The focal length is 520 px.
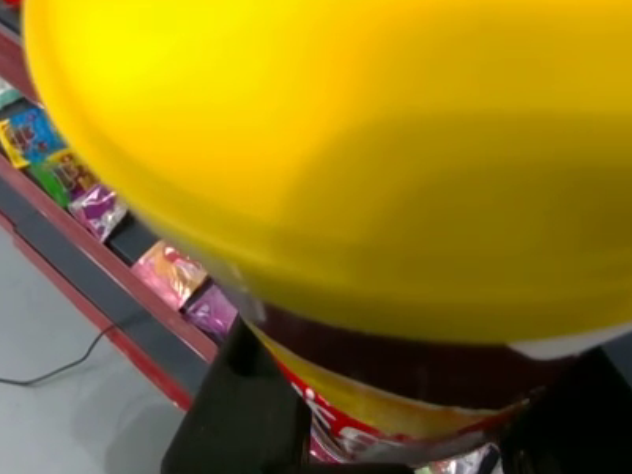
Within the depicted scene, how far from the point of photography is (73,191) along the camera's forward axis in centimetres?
89.5

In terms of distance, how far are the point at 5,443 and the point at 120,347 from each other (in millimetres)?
315

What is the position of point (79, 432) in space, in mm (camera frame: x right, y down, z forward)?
(-522, 436, 1193)

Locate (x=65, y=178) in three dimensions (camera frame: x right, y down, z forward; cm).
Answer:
(-41.7, -9.7, 90.5)

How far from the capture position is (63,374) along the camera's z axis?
49.95 inches

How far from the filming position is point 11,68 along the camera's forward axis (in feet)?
1.484

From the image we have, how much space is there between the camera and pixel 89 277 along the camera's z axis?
4.246 feet

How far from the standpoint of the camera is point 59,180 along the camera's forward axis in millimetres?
902

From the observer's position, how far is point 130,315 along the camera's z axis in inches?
48.21

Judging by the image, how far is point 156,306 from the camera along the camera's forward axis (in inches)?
31.19

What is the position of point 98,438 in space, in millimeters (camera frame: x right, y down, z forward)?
(-476, 446, 1182)

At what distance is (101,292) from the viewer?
4.158ft

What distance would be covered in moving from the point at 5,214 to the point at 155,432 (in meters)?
0.729

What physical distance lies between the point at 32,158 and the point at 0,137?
7.8cm

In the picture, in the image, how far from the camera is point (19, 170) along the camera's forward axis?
0.939m
